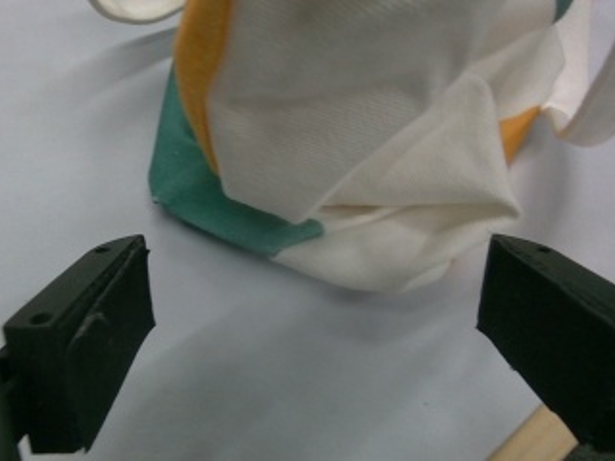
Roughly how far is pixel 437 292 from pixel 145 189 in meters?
0.11

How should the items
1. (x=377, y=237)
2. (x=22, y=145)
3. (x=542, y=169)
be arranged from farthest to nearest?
(x=542, y=169) > (x=22, y=145) > (x=377, y=237)

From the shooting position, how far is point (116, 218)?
0.471ft

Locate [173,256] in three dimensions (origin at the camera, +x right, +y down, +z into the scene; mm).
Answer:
(-46, 9, 140)

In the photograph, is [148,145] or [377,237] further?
[148,145]

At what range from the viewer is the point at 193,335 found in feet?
0.41

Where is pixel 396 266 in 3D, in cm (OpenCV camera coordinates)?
(2.7, 1.1, 13.2)

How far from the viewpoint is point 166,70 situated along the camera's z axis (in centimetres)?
19.2

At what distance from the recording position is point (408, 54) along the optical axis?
3.13 inches

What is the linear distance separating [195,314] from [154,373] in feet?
0.07

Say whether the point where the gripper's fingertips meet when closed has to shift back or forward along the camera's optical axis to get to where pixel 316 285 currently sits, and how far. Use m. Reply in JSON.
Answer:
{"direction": "forward", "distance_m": 0.031}

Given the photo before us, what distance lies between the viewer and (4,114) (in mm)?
159

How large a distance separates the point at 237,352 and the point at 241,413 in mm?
18

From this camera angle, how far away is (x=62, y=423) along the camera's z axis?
60mm

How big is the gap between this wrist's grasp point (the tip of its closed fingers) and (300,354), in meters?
0.04

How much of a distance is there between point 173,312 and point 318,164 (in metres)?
0.07

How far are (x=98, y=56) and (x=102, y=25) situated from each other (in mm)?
26

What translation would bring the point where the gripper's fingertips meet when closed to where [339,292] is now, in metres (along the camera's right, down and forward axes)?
(0.010, 0.014, 0.032)

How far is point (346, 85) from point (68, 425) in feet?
0.26

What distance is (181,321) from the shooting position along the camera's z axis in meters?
0.13

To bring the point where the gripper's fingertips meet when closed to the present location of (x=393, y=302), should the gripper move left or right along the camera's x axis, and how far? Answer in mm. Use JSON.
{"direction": "right", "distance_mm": 29}

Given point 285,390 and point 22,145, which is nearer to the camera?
point 285,390

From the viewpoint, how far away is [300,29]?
7.6cm

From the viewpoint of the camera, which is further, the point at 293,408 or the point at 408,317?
the point at 408,317

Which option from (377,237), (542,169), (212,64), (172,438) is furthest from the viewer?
(542,169)

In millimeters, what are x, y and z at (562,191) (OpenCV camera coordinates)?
(116, -18, 199)

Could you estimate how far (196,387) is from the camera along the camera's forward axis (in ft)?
0.39
